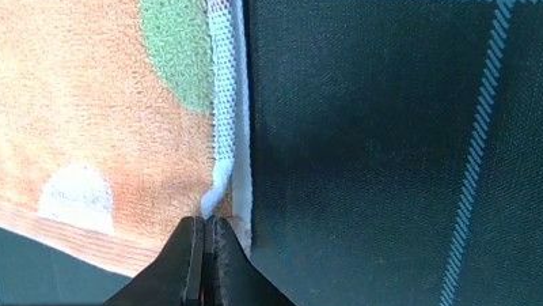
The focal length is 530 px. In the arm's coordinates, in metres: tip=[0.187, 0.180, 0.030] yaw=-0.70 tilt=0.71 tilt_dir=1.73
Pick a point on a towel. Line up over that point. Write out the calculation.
Towel: at (16, 11)
Where the gripper would land: (241, 203)
Error right in the image ≈ -0.081 m
Error up in the image ≈ 0.052 m
Image right, in the arm's axes = (cos(yaw), sin(yaw)) = (cos(-0.70), sin(-0.70)) = (0.765, -0.644)
Image up, in the arm's axes = (-sin(yaw), cos(yaw)) = (0.644, 0.765)
Move = error right × image right + error up × image up = -0.081 × (0.765, -0.644) + 0.052 × (0.644, 0.765) = (-0.028, 0.092) m
New position = tip + move = (0.187, 0.180) + (-0.028, 0.092) = (0.159, 0.272) m
Distance to move = √((-0.028)² + 0.092²) = 0.096 m
Already lined up (within 0.02 m)? 0.096 ≥ 0.02, so no
